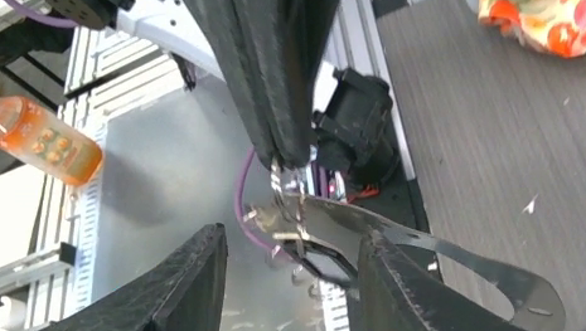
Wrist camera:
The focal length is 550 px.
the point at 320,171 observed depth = 595 mm.
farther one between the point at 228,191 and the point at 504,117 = The point at 228,191.
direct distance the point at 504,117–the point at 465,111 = 43 mm.
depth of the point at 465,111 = 604 mm.
